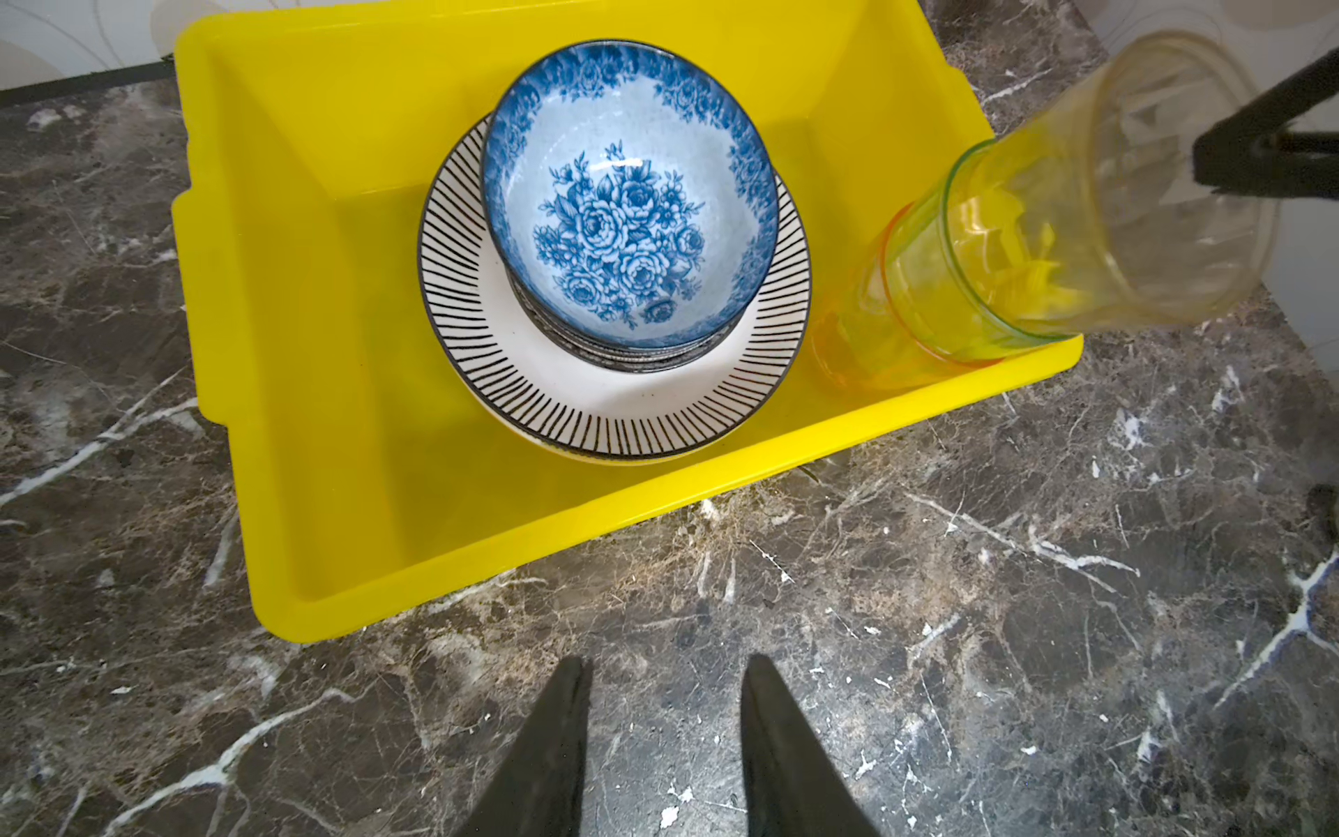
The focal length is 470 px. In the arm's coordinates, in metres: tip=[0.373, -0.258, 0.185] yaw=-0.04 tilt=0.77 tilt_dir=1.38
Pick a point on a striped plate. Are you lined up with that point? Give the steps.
Striped plate: at (617, 404)
Spot straight below the gripper: (614, 613)
Error right in the picture ~ -0.004 m
Error up in the picture ~ 0.100 m
Picture right, in the arm's axes = (cos(yaw), sin(yaw)) = (cos(-0.04), sin(-0.04)) = (0.999, -0.040)
Picture up, in the arm's axes = (-sin(yaw), cos(yaw)) = (0.040, 0.999)
Move = error right * picture right + error up * picture up = -0.004 * (0.999, -0.040) + 0.100 * (0.040, 0.999) = (0.000, 0.100) m
Goal = tip + move = (0.373, -0.258) + (0.000, 0.100) = (0.373, -0.158) m
Length of the move = sqrt(0.000**2 + 0.100**2) = 0.100 m
Lined up (within 0.02 m)? 0.100 >= 0.02, so no
